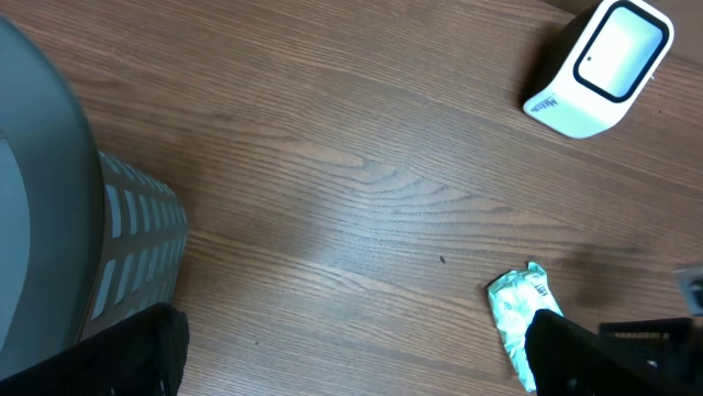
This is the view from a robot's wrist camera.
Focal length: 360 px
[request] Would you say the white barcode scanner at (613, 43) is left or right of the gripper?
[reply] My answer: right.
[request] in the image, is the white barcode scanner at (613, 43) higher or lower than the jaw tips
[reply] The white barcode scanner at (613, 43) is higher in the image.
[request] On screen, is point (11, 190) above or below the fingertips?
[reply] Point (11, 190) appears above the fingertips in the photo.
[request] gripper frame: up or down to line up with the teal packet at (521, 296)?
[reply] Move the gripper down.
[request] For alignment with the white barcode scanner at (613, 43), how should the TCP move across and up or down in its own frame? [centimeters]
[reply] Shift 26.3 cm right and 5.6 cm up.
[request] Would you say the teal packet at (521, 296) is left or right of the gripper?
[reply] My answer: right.
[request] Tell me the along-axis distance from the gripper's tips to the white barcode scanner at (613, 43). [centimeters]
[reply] I'd say 31.9 cm.
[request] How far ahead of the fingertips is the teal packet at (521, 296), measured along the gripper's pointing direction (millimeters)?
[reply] Looks like 235 mm.
